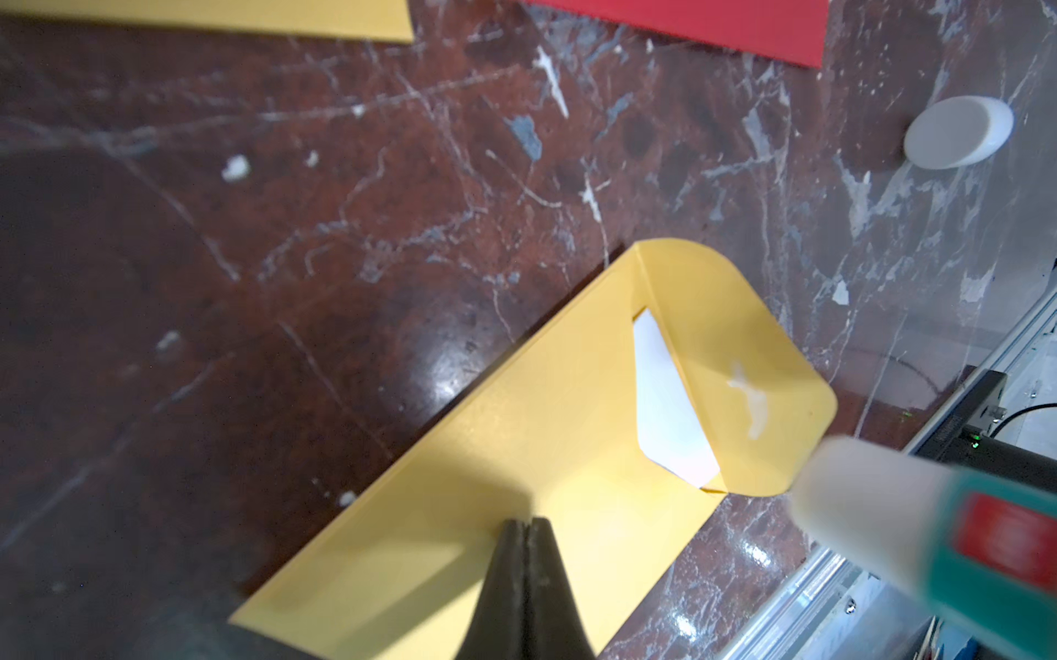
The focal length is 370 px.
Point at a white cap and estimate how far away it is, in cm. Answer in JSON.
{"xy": [959, 133], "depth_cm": 13.8}
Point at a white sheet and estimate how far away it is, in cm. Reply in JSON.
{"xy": [668, 410], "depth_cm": 11.3}
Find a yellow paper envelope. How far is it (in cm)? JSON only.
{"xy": [515, 446], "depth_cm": 9.0}
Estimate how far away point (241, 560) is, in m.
0.068
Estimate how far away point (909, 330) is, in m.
0.207
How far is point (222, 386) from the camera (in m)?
0.060
